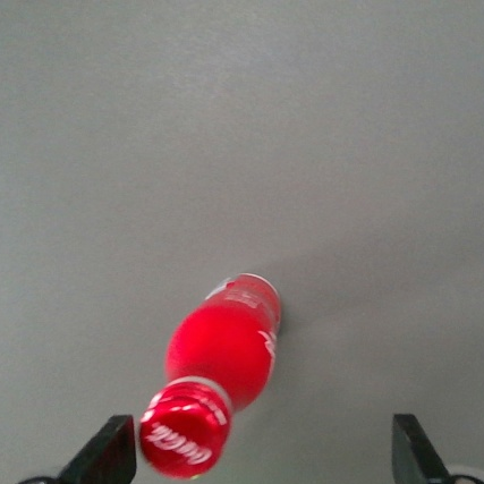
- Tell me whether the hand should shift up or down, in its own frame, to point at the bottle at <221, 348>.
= up
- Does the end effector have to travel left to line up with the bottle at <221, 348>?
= Yes.
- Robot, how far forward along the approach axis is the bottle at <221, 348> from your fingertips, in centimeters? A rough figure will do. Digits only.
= 2
